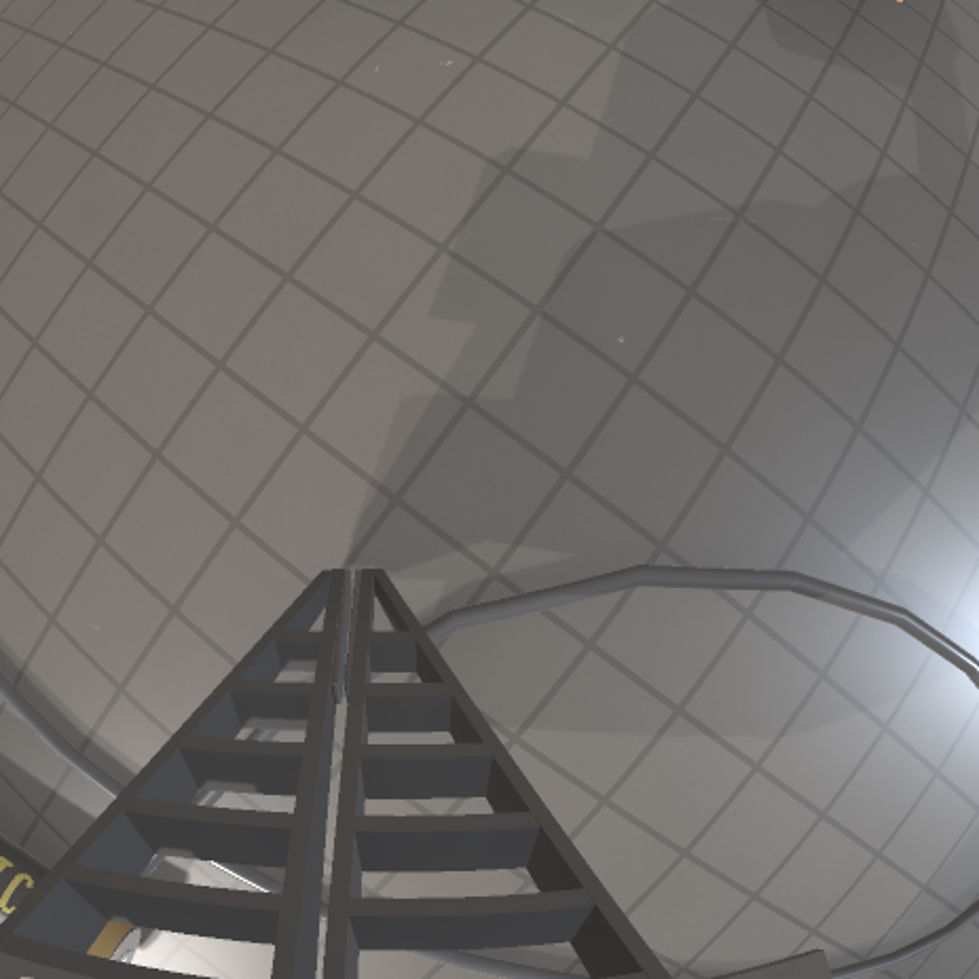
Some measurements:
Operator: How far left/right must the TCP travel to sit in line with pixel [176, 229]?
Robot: 3.7 centimeters to the left
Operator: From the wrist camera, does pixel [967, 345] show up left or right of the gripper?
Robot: right
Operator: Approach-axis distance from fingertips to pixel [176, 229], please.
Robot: 4.6 centimeters
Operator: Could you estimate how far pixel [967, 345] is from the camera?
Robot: 9.6 centimeters
